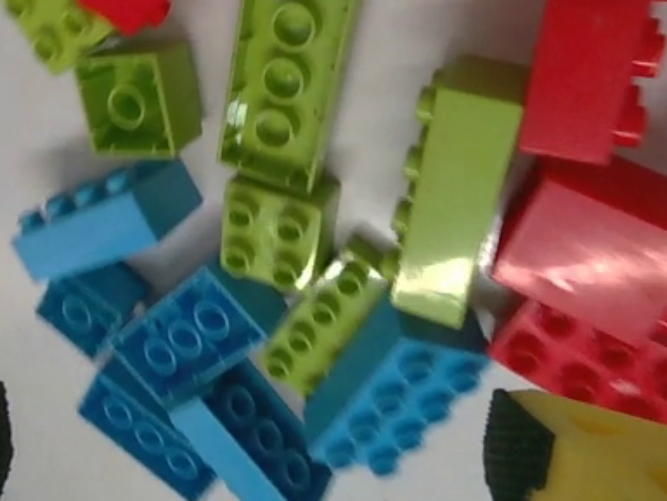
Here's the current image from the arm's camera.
After mirroring the image horizontally, which of the two has the larger x coordinate, the lime green lego at (298,11) or the lime brick at (141,92)?
[A] the lime green lego
[B] the lime brick
[B]

If a tool sweeps the lime brick at (141,92) rightward in the camera image, does the lime brick at (141,92) get closer to the lime green lego at (298,11)?
[A] yes
[B] no
[A]

